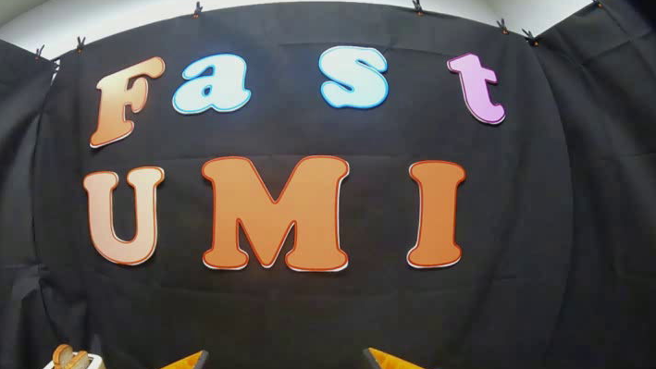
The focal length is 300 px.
I'm wondering how far the point at (246,138) is from the point at (301,359). I need it in centimetres. No need to be exact.
Answer:
69
I'm wondering how far the point at (191,264) is from the point at (358,325). I need it in centimetres. No need to be exact.
Answer:
48
I'm wondering how far the point at (142,246) is from the point at (320,325). I need it in centimetres. No need to be exact.
Answer:
55
